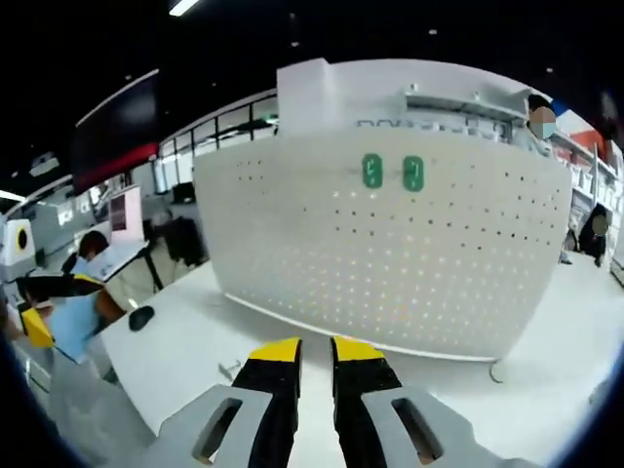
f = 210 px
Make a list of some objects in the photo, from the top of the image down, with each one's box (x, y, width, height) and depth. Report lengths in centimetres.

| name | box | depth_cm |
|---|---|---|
| white pegboard | [195, 129, 376, 231] | 23.7 |
| green pegboard hook | [362, 153, 21, 36] | 24.5 |
| green pegboard hook | [403, 156, 21, 36] | 21.9 |
| computer monitor | [173, 182, 23, 22] | 245.9 |
| black office chair | [163, 217, 40, 49] | 238.1 |

